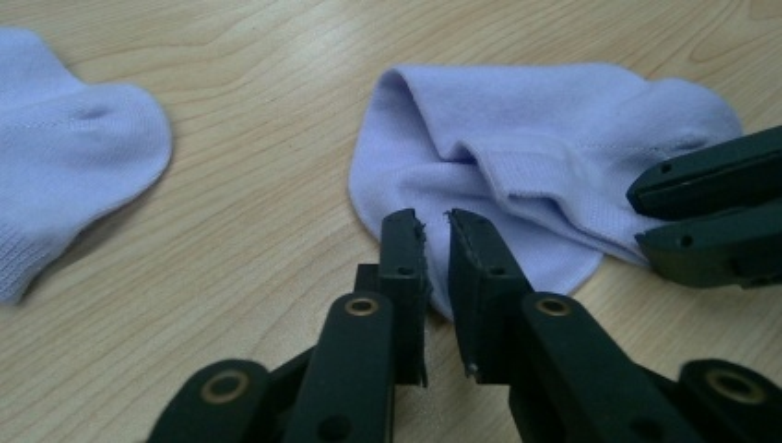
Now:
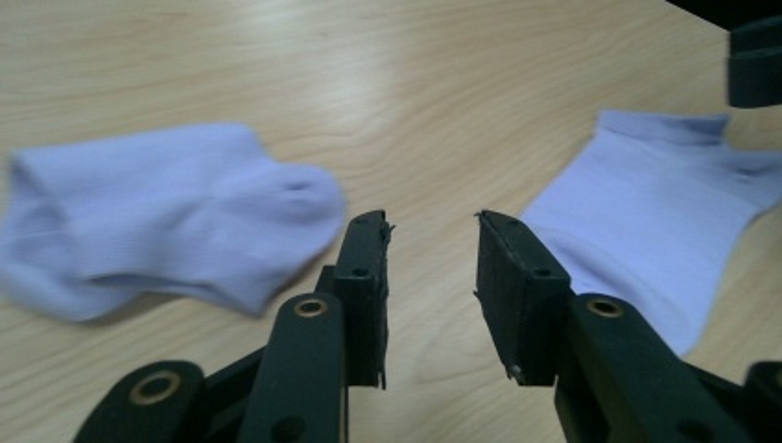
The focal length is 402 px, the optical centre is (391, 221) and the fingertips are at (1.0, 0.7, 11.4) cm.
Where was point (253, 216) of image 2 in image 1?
[19, 160]
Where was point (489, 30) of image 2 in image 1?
out of view
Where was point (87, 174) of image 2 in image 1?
out of view
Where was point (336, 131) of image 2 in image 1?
[184, 41]
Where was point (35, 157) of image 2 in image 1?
out of view
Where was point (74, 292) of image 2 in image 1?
out of view
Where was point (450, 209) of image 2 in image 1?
[329, 136]
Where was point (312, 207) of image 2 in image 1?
[112, 142]
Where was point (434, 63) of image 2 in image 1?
out of view
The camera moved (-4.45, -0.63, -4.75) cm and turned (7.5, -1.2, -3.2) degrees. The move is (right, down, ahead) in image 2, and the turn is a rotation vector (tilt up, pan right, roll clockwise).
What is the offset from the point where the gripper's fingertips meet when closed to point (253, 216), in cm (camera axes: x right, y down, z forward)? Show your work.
In image 1: (19, 160)
Lens distortion: small
Corrected for the turn = (19, 160) rotated by (-7.5, 1.2, 3.2) degrees = (42, 194)
Parallax in x = 42 − 253 = -211 px
Pixels from centre = 42 − 391 = -349 px
Depth = (focal length × move right − pixels from centre × move ahead) ÷ parallax = (402 × (-4.45) − (-349) × (-4.75)) ÷ (-211) = (-1788.9 − 1657.75) ÷ (-211) = -3446.65 ÷ (-211) = 16.3 cm
Right of the camera = (x − centre x) × depth ÷ focal length = (253 − 391) × 16.3 ÷ 402 = -5.6 cm
Down from the camera = (y − centre y) × depth ÷ focal length = (216 − 221) × 16.3 ÷ 402 = -0.2 cm
Offset = (right, down, depth) − fingertips = (-5.6, -0.2, 16.3) − (1.0, 0.7, 11.4) = (-6.6, -0.9, 4.9) cm
Would the fingertips close on that exact spot? no
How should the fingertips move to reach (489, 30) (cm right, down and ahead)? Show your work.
In image 1: out of view, so can't triangulate
Depth by eye ≈ 29.5 cm
Right of the camera ≈ 7.3 cm
Down from the camera ≈ -14.2 cm
Offset = (right, down, depth) − fingertips = (7.3, -14.2, 29.5) − (1.0, 0.7, 11.4) = (6.3, -14.9, 18.1) cm
Would the fingertips close on that exact spot? no
